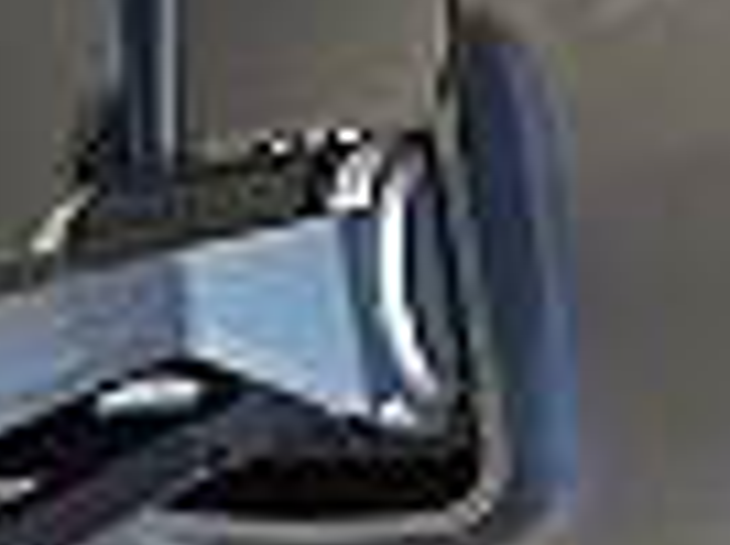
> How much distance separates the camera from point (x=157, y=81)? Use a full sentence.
In camera coordinates, point (x=157, y=81) has a depth of 0.542 m.
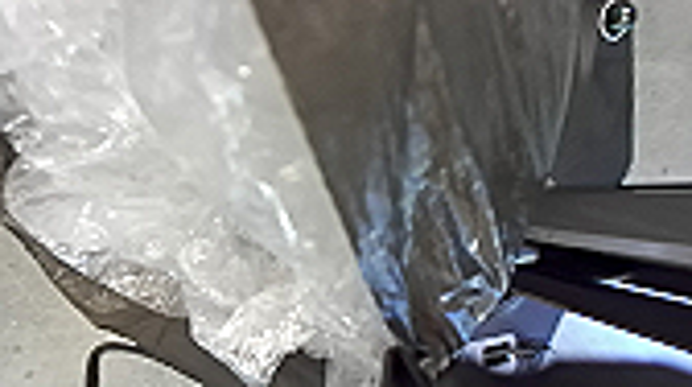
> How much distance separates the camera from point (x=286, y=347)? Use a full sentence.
In camera coordinates, point (x=286, y=347) has a depth of 0.154 m.
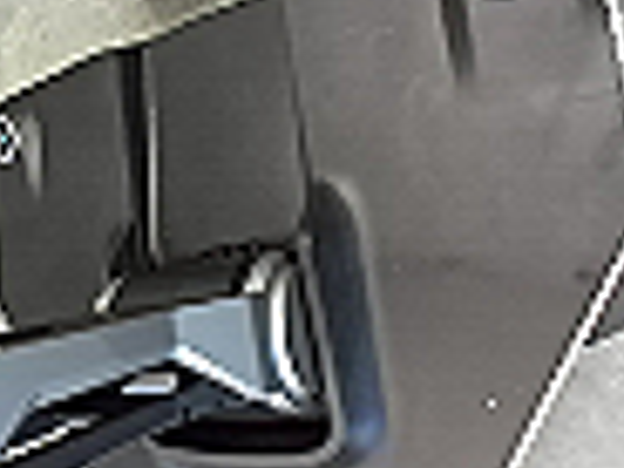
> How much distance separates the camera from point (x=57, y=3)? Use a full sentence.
In camera coordinates, point (x=57, y=3) has a depth of 0.937 m.
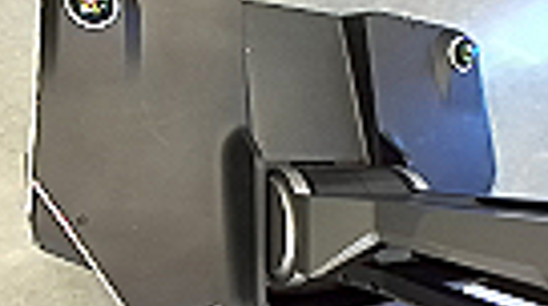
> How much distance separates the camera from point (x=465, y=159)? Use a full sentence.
In camera coordinates, point (x=465, y=159) has a depth of 0.576 m.
